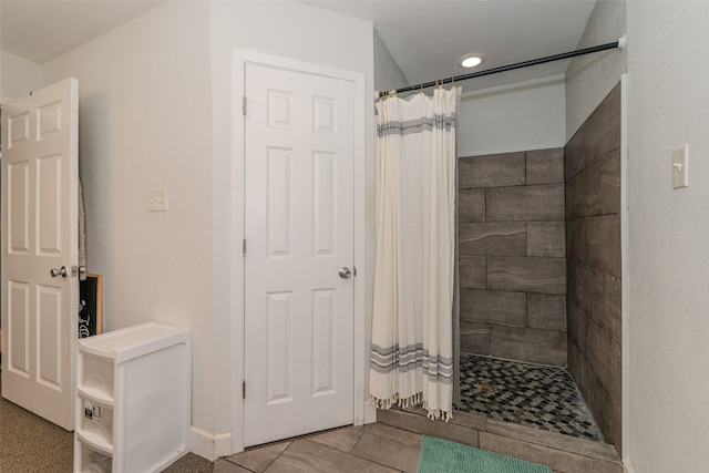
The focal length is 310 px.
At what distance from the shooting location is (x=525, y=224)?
275 cm

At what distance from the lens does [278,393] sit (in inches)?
69.0

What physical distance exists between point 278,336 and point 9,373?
2.04 metres

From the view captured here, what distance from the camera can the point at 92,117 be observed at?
212 cm

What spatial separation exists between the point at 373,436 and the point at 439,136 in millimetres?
1745

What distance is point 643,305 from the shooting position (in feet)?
4.24

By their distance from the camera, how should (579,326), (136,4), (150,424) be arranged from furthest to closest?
(579,326) → (136,4) → (150,424)

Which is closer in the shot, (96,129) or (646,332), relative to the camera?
(646,332)

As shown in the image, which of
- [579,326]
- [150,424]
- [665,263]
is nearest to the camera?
[665,263]

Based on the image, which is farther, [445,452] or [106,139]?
[106,139]

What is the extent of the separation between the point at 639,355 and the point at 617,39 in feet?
4.84

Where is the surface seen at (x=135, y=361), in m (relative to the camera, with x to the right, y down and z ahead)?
(-1.03, 0.59, 1.47)

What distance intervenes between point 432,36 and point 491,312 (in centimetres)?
232

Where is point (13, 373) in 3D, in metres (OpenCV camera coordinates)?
(-2.32, 0.94, 2.13)

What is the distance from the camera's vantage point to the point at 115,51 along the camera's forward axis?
201 centimetres

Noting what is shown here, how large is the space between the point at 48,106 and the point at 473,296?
3480 millimetres

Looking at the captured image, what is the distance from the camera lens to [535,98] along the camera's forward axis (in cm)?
278

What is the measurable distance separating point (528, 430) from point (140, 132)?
281 cm

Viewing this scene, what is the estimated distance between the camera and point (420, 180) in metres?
1.84

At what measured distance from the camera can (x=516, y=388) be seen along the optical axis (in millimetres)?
2262

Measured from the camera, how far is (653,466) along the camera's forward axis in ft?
3.92

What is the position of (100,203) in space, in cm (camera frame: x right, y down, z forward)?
(-169, -22, 207)

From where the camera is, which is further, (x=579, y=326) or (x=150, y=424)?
(x=579, y=326)
